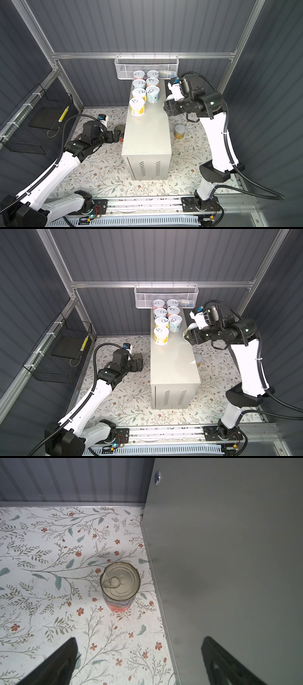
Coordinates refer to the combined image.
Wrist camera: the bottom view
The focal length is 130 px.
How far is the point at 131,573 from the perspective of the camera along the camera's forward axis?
0.24 meters

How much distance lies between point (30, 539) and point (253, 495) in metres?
0.47

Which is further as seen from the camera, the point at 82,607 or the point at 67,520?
the point at 67,520

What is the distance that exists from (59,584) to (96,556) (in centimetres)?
11.4

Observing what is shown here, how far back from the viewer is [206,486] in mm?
156

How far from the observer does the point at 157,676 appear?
27.4 centimetres

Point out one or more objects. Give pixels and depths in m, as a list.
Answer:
- dark tomato can (120,584): 0.229 m

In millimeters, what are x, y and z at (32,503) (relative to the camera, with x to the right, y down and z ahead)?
(-387, -207, 376)

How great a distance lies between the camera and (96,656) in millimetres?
259

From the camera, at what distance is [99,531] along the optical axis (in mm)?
390

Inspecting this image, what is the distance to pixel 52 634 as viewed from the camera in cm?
25.3

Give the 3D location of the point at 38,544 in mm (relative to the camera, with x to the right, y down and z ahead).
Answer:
(-312, -69, 324)

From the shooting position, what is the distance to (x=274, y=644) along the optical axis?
0.11 meters

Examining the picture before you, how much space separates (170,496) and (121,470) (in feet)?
0.90

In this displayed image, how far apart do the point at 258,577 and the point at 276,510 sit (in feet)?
0.16

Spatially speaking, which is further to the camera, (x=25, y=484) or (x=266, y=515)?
(x=25, y=484)

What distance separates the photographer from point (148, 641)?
0.30 meters

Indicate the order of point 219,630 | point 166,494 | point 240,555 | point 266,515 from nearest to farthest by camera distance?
1. point 266,515
2. point 240,555
3. point 219,630
4. point 166,494
